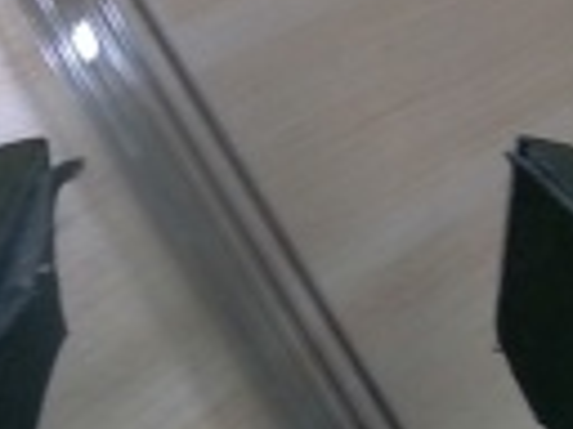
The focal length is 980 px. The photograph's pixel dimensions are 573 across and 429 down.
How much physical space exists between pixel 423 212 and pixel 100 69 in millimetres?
52

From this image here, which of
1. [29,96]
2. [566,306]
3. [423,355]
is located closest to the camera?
[566,306]

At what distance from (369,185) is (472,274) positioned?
2.1cm

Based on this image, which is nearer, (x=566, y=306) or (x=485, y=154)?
(x=566, y=306)

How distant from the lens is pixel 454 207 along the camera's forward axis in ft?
0.49

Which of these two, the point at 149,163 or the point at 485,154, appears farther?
the point at 485,154

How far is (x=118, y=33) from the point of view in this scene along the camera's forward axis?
12.5 centimetres

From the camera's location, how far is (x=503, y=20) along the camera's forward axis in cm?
16.5

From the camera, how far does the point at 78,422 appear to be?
11.1 cm

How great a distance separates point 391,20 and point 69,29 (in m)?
0.05

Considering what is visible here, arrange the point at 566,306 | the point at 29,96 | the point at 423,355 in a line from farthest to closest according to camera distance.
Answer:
1. the point at 423,355
2. the point at 29,96
3. the point at 566,306

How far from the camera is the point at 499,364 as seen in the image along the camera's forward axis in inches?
5.73

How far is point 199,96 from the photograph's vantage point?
5.09 inches

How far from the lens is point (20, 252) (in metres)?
0.08

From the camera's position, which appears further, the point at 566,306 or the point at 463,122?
the point at 463,122

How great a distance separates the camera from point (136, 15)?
127 mm

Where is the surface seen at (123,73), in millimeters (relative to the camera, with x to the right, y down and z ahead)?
(-21, -18, 124)

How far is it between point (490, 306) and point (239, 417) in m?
0.04

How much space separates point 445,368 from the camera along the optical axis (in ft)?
0.46

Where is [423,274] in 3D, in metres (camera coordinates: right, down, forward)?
(0.019, 0.008, 0.142)

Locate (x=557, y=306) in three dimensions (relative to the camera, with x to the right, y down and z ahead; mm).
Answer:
(23, 8, 88)

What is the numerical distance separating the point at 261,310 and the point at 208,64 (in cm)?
3.4

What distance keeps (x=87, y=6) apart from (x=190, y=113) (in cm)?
1.9
